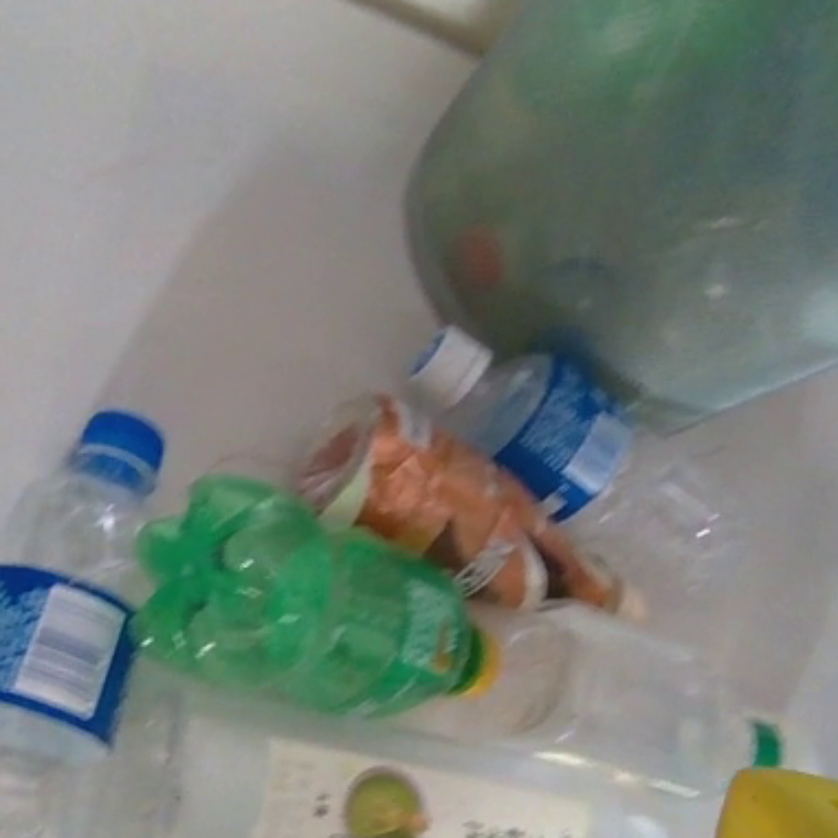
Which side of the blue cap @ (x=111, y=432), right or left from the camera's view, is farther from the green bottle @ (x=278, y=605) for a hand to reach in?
left
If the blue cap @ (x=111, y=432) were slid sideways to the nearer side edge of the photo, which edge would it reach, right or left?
left
